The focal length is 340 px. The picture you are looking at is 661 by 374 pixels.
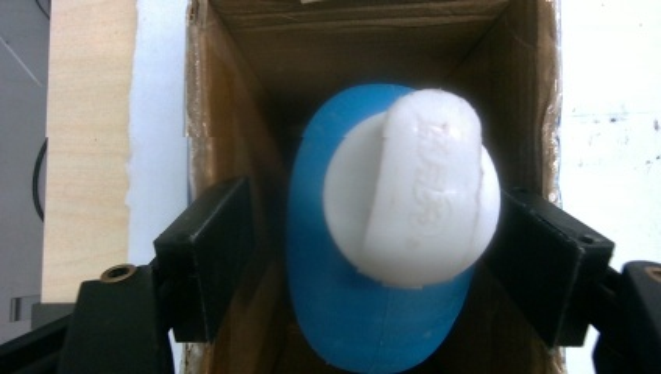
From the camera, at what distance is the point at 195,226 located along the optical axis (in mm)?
67

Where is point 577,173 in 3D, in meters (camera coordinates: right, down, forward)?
(0.184, -0.010, 0.251)

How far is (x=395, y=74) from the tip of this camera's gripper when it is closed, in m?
0.064

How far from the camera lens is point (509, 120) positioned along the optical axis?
0.109 meters

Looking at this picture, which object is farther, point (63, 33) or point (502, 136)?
point (63, 33)

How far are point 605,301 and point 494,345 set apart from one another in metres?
0.058

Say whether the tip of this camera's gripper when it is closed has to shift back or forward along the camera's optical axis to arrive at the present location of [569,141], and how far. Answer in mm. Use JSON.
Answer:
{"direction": "forward", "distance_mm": 140}

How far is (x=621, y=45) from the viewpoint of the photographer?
25.8cm

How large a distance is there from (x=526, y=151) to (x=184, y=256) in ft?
0.295

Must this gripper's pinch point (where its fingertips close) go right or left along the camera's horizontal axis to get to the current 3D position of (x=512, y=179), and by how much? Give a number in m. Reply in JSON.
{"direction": "right", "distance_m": 0.041}

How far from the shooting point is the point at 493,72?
4.59 inches

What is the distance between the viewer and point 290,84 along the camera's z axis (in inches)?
6.04

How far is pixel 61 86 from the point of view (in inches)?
10.90

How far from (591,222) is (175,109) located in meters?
0.326

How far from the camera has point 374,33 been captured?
99mm

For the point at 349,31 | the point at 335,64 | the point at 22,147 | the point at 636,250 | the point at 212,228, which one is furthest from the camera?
the point at 22,147

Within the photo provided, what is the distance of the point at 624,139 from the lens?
25.2cm

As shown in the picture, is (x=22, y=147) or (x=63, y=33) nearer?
(x=63, y=33)

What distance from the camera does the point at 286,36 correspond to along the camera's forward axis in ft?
0.325

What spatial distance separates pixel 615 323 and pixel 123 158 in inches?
11.93

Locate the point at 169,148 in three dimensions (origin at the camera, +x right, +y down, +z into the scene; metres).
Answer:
(-0.125, -0.030, 0.262)

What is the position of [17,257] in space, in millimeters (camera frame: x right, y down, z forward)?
(-849, 191, 912)

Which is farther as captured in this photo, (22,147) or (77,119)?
(22,147)

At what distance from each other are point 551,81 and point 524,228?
0.044 metres

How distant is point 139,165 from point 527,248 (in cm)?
27.1

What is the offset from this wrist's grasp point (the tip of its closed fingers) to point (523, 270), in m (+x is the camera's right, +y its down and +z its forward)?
(0.035, 0.012, -0.036)

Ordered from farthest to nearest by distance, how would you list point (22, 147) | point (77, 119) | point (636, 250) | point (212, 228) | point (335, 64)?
point (22, 147)
point (77, 119)
point (636, 250)
point (335, 64)
point (212, 228)
